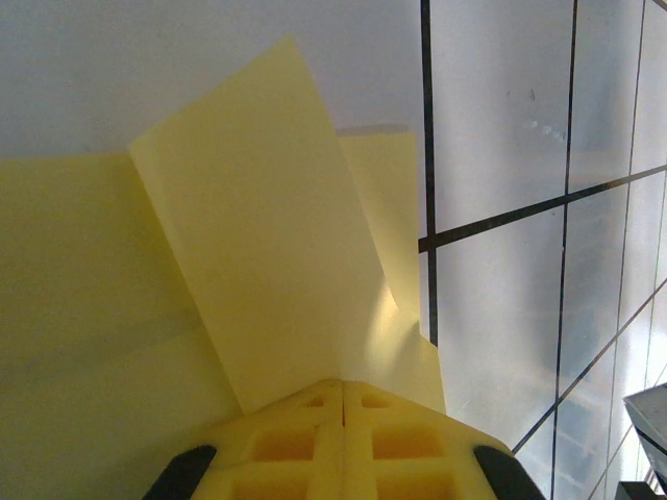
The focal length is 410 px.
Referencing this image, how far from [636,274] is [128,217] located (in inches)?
12.77

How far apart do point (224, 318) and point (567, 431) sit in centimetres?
22.1

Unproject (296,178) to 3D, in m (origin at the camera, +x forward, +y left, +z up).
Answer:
(0.080, 0.007, 0.014)

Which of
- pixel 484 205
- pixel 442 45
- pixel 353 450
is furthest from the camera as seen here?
pixel 484 205

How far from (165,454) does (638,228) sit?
12.20 inches

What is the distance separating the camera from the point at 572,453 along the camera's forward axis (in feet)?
0.748

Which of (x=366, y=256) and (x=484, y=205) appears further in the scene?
(x=484, y=205)

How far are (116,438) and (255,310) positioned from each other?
30 millimetres

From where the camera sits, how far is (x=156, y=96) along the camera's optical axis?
0.062 metres

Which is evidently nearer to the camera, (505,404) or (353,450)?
(353,450)

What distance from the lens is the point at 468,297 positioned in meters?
0.132

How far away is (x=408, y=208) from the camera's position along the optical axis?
10.6 cm

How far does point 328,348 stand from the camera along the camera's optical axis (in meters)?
0.091

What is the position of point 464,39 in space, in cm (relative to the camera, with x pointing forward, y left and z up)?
(11.4, -3.7, 5.9)

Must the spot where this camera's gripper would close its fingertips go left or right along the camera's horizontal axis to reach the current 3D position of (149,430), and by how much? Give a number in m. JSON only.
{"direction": "left", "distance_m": 0.032}

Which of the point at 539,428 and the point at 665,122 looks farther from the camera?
the point at 665,122

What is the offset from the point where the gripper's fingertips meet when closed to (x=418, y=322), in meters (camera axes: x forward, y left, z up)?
(0.020, -0.023, 0.015)

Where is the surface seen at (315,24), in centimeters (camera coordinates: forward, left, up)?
(8.0, 0.3, 4.5)

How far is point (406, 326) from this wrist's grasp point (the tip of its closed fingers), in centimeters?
2.8

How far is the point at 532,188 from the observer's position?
0.504ft

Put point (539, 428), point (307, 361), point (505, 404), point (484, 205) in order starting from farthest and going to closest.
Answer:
point (539, 428)
point (505, 404)
point (484, 205)
point (307, 361)

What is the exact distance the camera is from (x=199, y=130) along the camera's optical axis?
67mm

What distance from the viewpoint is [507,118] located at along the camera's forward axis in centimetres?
13.5

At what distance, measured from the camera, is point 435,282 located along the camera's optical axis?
11.8cm

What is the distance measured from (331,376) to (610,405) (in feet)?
0.882

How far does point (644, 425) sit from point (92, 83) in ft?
0.448

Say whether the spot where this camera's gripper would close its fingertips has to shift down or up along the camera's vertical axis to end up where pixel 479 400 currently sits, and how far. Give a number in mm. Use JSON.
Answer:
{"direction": "down", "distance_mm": 18}
